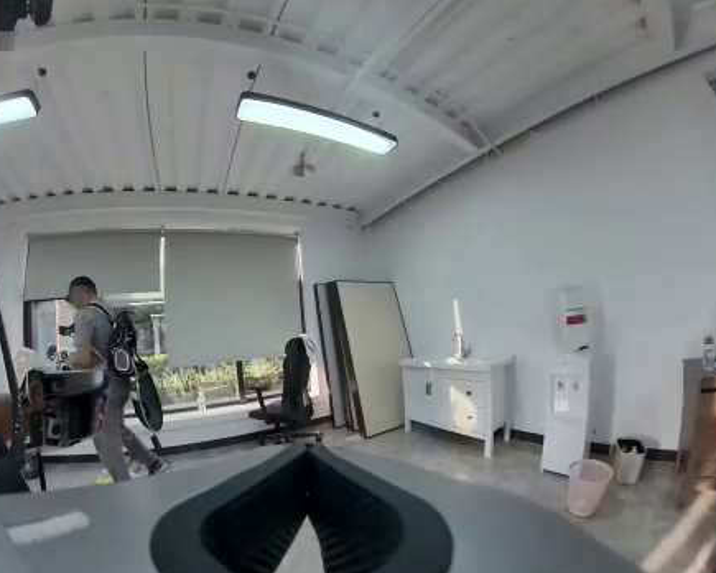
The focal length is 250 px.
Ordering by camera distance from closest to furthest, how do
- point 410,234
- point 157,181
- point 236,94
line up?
point 236,94 → point 157,181 → point 410,234

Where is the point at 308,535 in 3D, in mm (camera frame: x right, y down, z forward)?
(-223, 1432, 999)

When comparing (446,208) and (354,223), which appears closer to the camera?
(446,208)

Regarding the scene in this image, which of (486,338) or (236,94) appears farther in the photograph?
(486,338)

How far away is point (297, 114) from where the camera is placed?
1.473 metres

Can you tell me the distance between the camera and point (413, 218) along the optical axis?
3332 mm

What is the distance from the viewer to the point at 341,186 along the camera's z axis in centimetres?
318.6

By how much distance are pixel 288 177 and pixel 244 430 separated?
3025mm

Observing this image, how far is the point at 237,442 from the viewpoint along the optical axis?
2273 millimetres

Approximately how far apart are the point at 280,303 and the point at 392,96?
2598mm

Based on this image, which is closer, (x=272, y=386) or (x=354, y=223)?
(x=272, y=386)

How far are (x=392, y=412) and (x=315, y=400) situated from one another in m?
0.999

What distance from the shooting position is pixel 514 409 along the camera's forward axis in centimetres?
211.6

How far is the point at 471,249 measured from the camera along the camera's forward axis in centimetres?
266.0

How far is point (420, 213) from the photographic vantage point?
3.241 meters

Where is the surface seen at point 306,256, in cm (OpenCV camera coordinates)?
(-69.6, -43.0, 340.4)

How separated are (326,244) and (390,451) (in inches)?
109.99

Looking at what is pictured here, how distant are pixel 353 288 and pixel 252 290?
129.9 cm

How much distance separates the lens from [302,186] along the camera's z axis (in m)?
3.045

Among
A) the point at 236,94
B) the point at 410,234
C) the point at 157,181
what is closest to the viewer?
the point at 236,94

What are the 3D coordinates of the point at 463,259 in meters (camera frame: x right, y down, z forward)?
(1.157, -0.310, 2.734)

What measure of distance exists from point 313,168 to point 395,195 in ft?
4.965

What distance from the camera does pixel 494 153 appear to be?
2407mm
